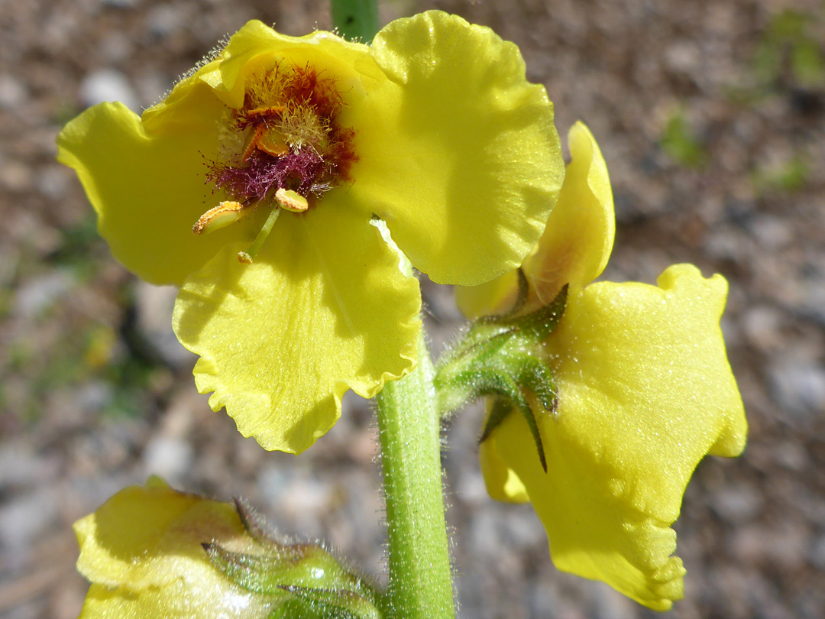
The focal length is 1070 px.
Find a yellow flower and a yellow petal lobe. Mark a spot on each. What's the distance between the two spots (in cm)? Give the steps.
Yellow flower: pixel (330, 185), depth ≈ 6.6 cm
Yellow petal lobe: pixel (629, 429), depth ≈ 6.7 cm
Offset across the image ≈ 2.4 cm
Depth offset = 6.7 − 6.6 = 0.1 cm
Total distance = √(offset across the image² + depth offset²) = √(2.4² + 0.1²) = 2.4 cm
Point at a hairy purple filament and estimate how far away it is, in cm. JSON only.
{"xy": [274, 176], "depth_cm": 6.6}
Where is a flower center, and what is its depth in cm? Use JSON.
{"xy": [279, 147], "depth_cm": 6.6}
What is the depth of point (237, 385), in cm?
6.3
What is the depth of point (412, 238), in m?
0.06
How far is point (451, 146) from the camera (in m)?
0.06
